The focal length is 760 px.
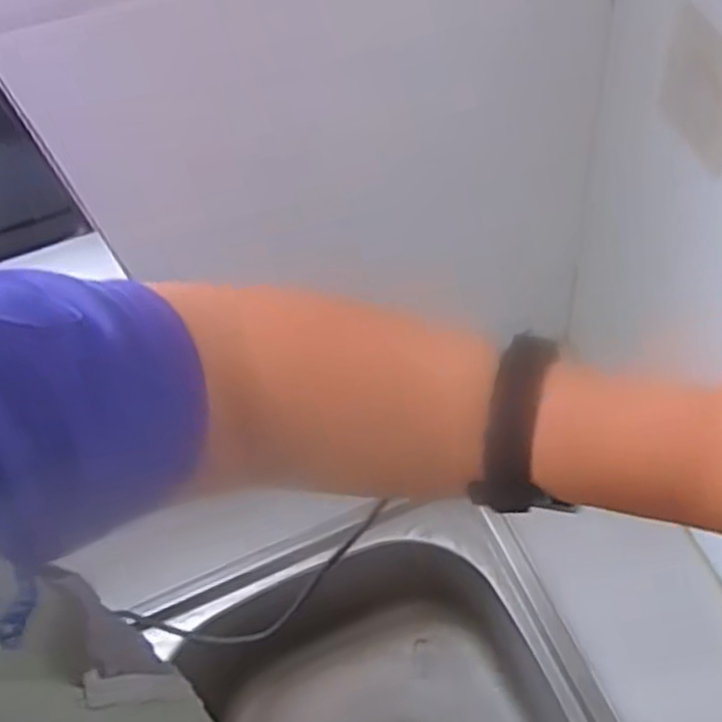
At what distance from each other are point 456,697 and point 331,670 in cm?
12.9

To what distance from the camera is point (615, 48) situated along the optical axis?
48.6cm

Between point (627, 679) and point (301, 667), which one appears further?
point (301, 667)

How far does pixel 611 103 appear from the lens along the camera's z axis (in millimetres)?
516

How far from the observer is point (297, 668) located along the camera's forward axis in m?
0.74

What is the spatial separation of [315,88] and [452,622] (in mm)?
490

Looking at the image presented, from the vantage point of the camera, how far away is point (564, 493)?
31.6cm

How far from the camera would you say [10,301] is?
0.954ft

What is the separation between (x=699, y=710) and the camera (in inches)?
20.86

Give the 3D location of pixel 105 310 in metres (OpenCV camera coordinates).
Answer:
(-0.086, -0.013, 0.309)

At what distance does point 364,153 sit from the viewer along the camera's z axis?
54.1cm

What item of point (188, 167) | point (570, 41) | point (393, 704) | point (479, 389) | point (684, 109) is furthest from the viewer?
point (393, 704)

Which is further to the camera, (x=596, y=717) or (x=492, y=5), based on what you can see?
(x=596, y=717)

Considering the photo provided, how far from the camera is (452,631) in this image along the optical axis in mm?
744

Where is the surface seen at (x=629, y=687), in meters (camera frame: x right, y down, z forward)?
(0.219, 0.267, 0.560)

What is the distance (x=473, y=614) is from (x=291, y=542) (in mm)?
206

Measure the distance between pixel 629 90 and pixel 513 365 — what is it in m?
0.27

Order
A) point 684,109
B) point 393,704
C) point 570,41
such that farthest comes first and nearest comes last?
point 393,704, point 570,41, point 684,109

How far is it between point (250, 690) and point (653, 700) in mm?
392

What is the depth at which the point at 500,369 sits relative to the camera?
0.33m

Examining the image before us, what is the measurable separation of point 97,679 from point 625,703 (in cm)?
44.9

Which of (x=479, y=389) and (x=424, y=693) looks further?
(x=424, y=693)

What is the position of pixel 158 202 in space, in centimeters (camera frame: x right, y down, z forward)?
(-11.8, -9.1, 55.5)
